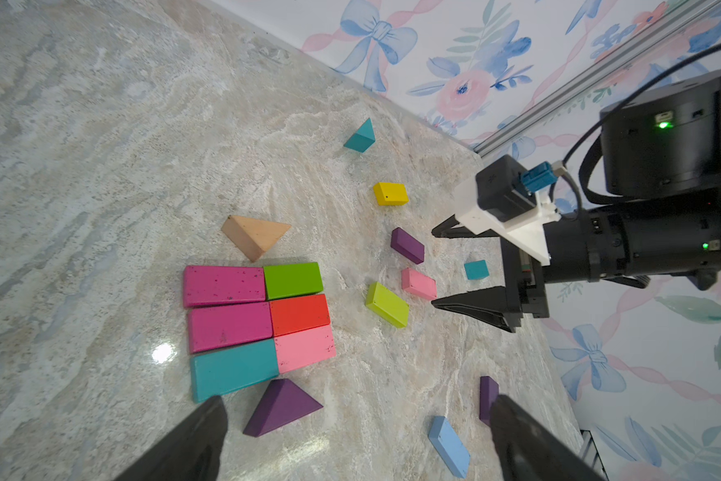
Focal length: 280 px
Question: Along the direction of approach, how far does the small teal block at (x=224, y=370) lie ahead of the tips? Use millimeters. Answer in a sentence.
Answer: In the pointing direction, the distance still to close between the jaws and the small teal block at (x=224, y=370) is 83 millimeters.

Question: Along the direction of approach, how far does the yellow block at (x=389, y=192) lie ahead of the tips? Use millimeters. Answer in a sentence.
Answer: In the pointing direction, the distance still to close between the jaws and the yellow block at (x=389, y=192) is 346 millimeters.

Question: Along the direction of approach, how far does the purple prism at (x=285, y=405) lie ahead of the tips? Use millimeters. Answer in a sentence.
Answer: In the pointing direction, the distance still to close between the jaws and the purple prism at (x=285, y=405) is 75 millimeters.

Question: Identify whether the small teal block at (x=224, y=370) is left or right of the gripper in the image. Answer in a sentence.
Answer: To grasp the small teal block at (x=224, y=370), the jaws have to slide left.

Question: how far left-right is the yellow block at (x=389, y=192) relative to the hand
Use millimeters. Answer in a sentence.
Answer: The left/right gap between the gripper fingers and the yellow block at (x=389, y=192) measures 44 millimeters to the right.

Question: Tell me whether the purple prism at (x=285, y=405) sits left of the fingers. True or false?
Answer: true

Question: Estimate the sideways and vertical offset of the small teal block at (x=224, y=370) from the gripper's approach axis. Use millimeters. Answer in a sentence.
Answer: Aligning the claw with the small teal block at (x=224, y=370) in the gripper's frame takes 101 millimeters to the left and 80 millimeters down.

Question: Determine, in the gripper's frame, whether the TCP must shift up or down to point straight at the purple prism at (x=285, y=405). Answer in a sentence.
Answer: In the gripper's own frame, the vertical direction toward the purple prism at (x=285, y=405) is down.

